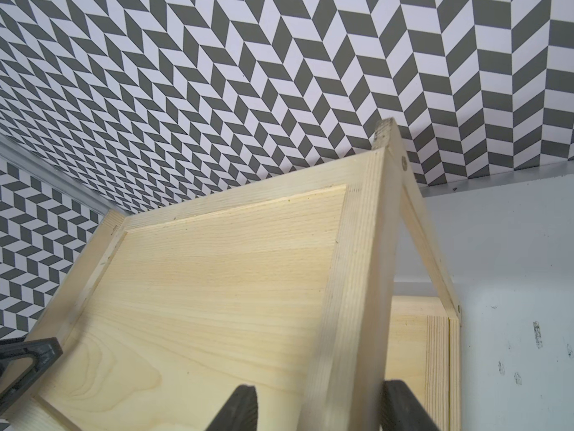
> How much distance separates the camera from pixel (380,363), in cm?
About 8.1 centimeters from the camera.
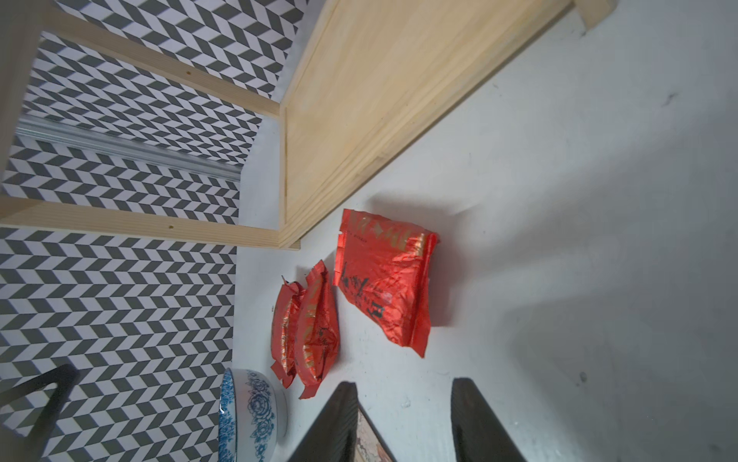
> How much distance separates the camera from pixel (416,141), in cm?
About 15.5 centimeters from the camera.
